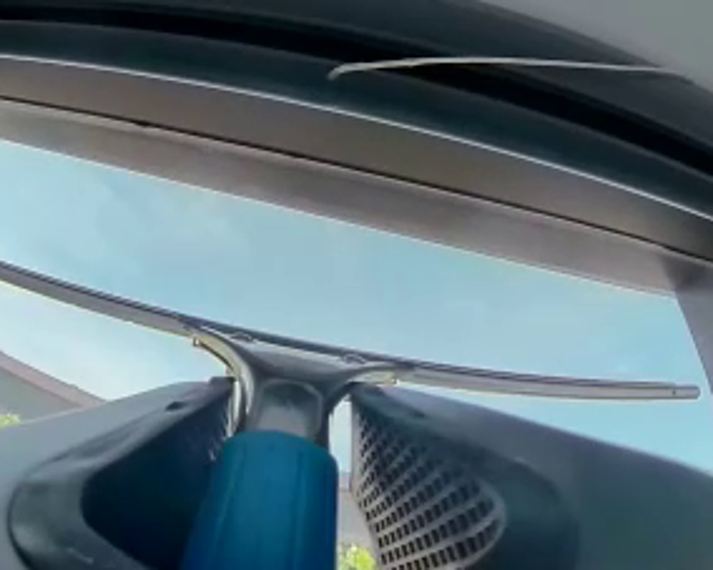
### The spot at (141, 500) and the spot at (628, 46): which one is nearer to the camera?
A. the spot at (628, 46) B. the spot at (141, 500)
B. the spot at (141, 500)

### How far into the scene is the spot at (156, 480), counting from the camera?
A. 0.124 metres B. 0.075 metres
B. 0.075 metres

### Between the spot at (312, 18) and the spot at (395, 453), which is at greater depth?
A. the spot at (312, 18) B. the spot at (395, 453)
A. the spot at (312, 18)

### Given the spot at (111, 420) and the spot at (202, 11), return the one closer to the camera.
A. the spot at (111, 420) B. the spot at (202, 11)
A. the spot at (111, 420)

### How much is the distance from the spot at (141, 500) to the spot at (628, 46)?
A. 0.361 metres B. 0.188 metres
A. 0.361 metres

